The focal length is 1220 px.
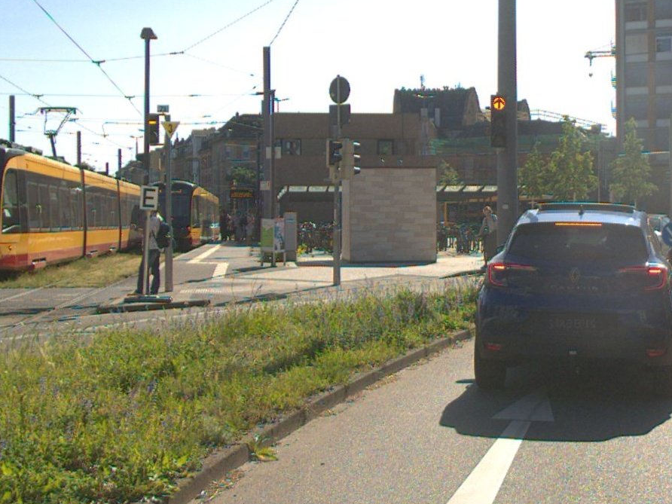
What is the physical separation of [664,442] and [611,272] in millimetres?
1979

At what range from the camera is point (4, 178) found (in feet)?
104

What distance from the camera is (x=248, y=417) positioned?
830 centimetres

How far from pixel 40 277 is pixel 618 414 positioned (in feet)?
84.2

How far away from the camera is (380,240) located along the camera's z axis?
37.9 meters

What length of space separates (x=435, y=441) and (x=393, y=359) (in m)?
3.37

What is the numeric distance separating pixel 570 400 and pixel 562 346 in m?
0.43

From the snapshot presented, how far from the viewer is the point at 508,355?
10181 millimetres

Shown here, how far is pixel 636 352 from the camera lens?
990 cm

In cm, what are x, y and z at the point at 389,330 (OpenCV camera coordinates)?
(57, 80, 1298)

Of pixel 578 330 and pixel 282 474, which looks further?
pixel 578 330

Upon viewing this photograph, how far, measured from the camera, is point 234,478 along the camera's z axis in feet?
23.4

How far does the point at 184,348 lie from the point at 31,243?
2389 cm

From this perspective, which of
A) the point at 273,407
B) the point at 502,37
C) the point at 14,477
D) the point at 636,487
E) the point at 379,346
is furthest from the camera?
the point at 502,37

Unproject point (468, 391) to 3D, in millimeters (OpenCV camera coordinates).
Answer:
(1135, 1141, 10393)

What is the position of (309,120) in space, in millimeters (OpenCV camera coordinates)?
(-1631, -7765, 75460)

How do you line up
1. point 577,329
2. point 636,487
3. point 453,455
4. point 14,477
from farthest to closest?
point 577,329 → point 453,455 → point 636,487 → point 14,477

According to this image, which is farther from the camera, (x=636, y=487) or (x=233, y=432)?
(x=233, y=432)

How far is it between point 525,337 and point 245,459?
3372mm

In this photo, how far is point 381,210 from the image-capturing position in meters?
37.9

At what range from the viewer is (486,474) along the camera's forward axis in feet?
23.7

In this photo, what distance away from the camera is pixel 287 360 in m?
11.2

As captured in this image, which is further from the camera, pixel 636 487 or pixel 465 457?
pixel 465 457
